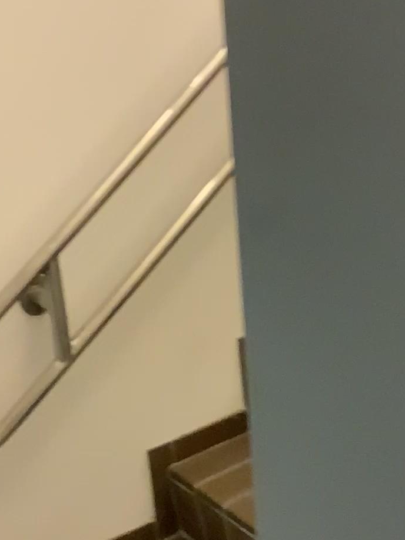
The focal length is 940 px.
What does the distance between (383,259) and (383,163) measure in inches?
1.8

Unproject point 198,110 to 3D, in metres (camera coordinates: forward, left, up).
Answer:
(1.95, 0.01, 0.33)

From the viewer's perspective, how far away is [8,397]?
183 centimetres

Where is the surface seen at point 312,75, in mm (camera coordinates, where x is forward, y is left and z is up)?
(461, -54, 95)

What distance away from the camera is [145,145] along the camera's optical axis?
1896 mm

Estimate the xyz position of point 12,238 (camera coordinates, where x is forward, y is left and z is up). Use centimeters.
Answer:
(177, 35, 6)

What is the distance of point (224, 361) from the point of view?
213cm

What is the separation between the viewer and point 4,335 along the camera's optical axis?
5.91 feet

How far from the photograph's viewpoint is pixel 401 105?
42 cm

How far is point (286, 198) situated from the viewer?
19.9 inches

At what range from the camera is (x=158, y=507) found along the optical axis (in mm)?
2115

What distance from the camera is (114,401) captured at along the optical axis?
78.2 inches

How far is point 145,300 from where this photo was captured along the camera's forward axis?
77.7 inches
